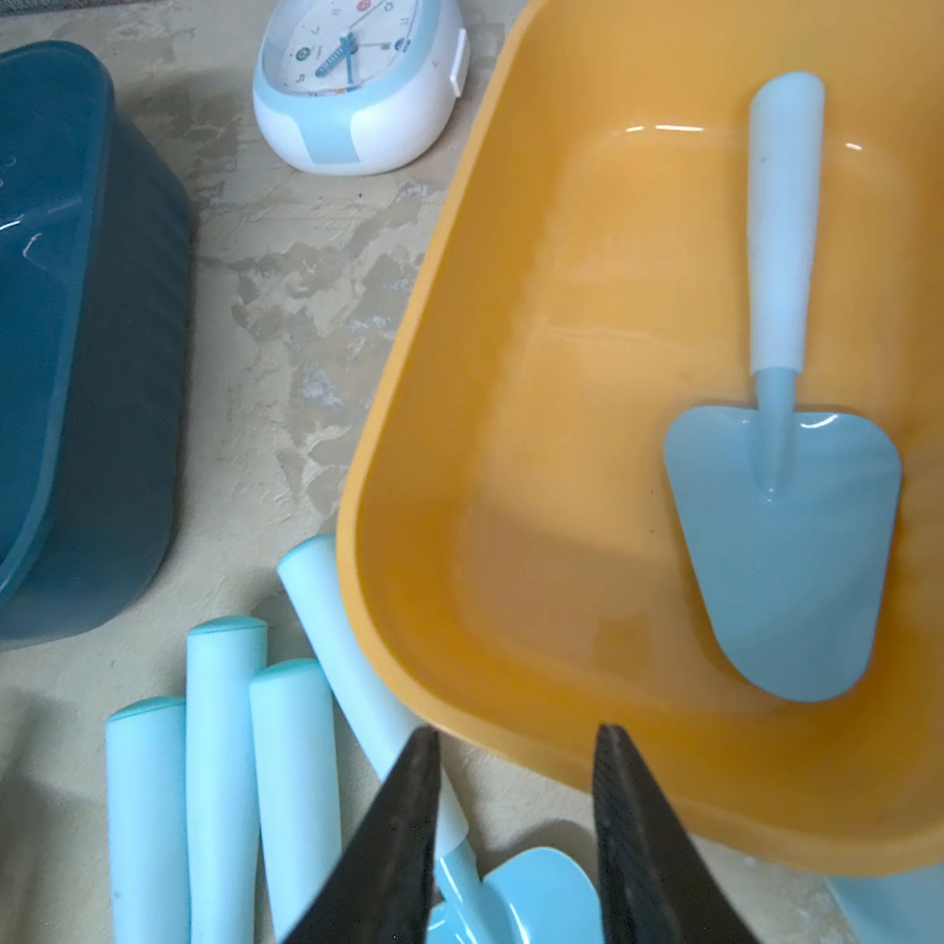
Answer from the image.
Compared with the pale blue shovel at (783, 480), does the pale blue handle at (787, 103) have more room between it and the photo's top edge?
No
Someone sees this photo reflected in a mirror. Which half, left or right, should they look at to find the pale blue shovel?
Left
